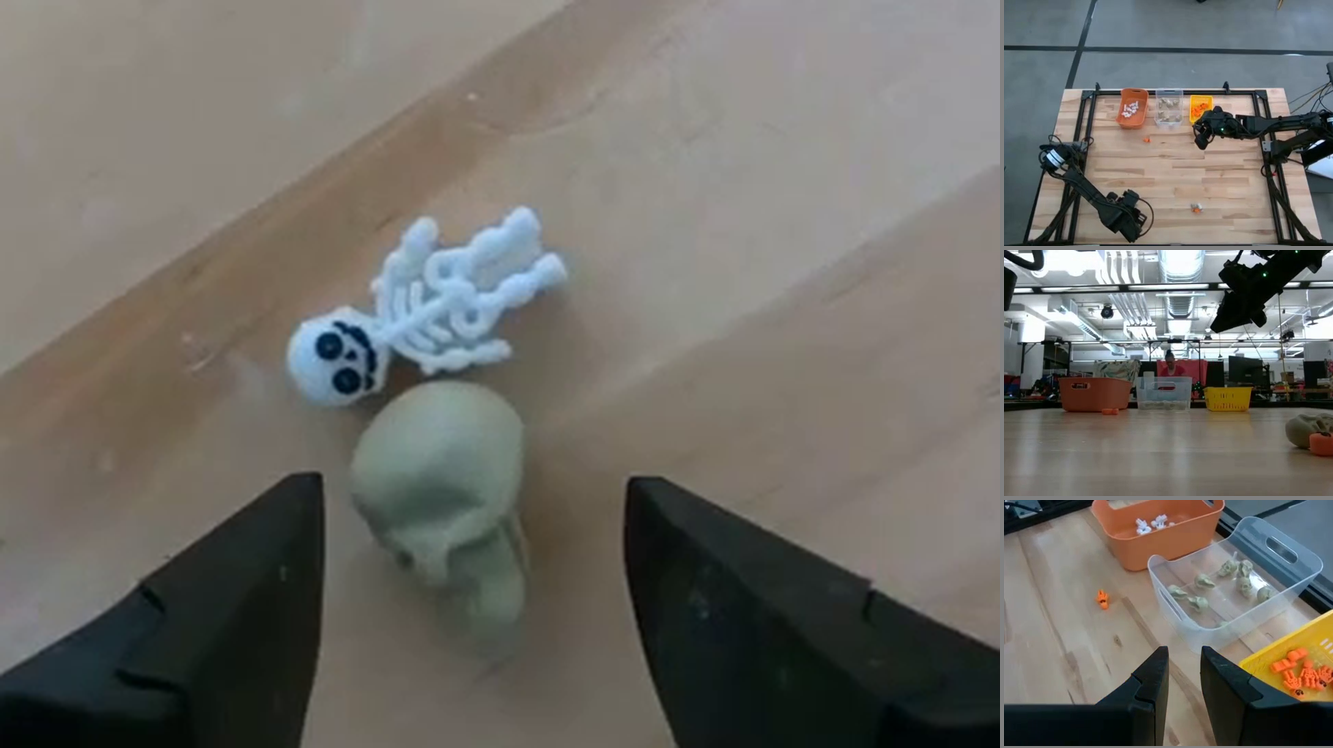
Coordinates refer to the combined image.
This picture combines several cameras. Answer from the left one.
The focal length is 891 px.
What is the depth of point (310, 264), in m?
0.12
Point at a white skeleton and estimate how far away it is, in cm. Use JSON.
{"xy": [439, 304], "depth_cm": 10.6}
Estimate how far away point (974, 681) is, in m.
0.06
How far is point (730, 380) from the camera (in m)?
0.12
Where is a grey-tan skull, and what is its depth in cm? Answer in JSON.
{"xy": [445, 493], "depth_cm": 10.1}
